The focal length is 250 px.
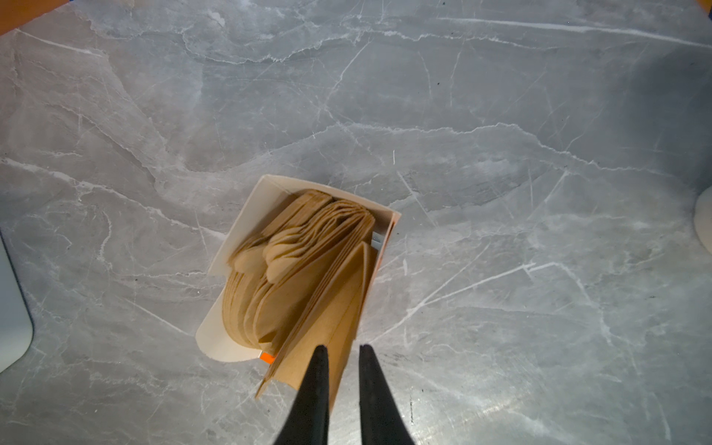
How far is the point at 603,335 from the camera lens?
173mm

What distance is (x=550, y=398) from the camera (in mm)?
171

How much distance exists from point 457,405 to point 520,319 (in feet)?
0.24

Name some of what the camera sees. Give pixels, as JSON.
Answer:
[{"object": "cardboard box", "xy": [230, 247]}]

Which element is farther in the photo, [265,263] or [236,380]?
[236,380]

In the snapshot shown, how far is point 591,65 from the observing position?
20.4 centimetres

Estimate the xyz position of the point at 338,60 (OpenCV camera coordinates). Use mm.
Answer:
(-8, -131, 227)

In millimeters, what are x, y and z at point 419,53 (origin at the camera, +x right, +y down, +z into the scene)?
(63, -133, 220)

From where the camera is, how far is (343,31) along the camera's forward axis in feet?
0.76

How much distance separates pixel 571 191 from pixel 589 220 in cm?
2.4

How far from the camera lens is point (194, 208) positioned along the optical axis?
0.712ft

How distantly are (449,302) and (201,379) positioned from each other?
0.650ft

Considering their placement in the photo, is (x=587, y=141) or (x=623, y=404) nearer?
(x=623, y=404)

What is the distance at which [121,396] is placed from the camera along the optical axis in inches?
7.77

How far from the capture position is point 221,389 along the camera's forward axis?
191 mm

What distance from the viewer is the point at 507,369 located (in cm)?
17.6

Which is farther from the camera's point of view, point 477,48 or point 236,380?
point 477,48

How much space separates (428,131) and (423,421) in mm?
204
